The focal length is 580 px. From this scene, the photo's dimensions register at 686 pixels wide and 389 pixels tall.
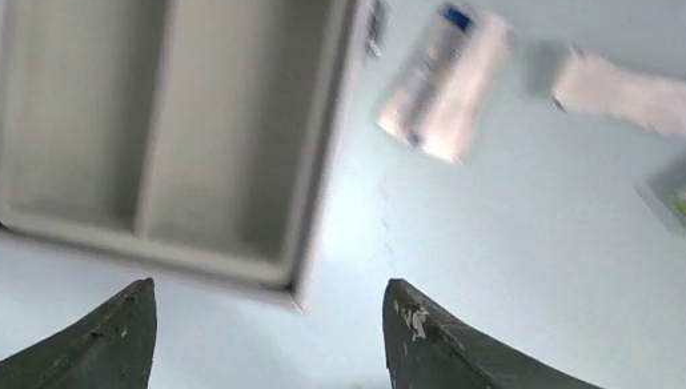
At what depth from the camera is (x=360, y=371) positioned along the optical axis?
37.8 centimetres

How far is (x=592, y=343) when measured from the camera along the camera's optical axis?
37.7 cm

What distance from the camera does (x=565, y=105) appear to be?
1.145 ft

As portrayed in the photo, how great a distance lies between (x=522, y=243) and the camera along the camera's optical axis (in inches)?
14.48

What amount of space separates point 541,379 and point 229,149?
0.225 meters

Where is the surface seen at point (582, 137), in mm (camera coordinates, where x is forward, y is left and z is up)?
(360, -140, 33)

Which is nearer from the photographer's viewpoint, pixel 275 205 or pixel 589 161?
pixel 275 205

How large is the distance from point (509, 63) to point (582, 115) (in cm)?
5.3

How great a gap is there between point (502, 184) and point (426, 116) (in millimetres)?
64

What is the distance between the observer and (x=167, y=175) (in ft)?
0.939

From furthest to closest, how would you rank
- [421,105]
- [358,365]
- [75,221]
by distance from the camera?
[358,365] > [421,105] > [75,221]

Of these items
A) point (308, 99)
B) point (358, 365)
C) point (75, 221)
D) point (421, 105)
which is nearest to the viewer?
point (75, 221)

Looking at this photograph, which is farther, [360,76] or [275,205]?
[360,76]

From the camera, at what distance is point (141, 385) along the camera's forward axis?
12.4 cm

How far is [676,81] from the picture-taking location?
1.143ft

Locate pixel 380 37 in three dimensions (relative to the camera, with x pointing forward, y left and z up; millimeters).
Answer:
(348, -21, 92)

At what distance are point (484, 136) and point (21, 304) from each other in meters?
0.325

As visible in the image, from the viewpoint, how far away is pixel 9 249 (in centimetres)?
36.4

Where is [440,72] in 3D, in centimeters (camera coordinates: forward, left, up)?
(34.8, -5.5, 7.1)

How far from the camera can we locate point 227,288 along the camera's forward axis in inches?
9.91

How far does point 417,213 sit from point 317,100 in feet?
0.465

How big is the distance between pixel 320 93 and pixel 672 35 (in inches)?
9.02
